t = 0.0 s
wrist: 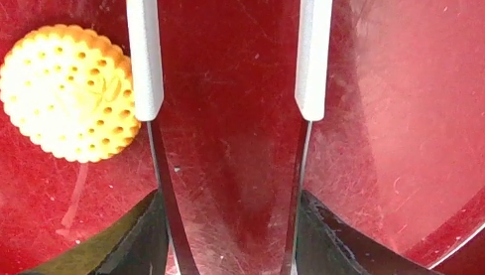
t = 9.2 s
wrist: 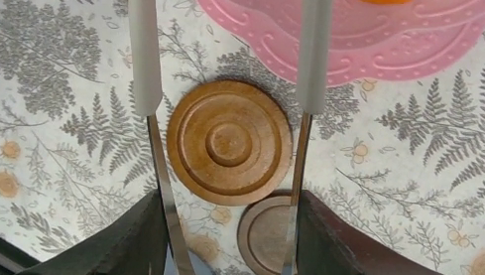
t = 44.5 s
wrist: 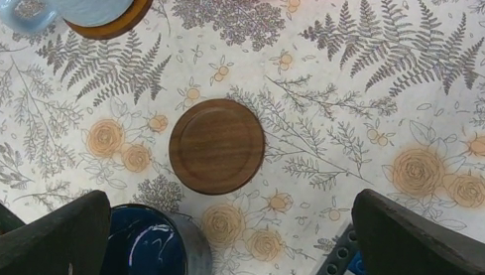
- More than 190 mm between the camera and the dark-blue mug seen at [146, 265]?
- yep
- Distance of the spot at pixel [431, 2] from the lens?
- approx. 393 mm
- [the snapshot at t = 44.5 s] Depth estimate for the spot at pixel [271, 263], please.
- approx. 363 mm
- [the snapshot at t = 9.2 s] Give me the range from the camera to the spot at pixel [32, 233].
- approx. 437 mm
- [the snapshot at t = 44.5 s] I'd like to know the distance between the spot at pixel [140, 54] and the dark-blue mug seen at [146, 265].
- approx. 209 mm
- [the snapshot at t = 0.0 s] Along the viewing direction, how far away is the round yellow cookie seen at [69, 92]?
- approx. 140 mm
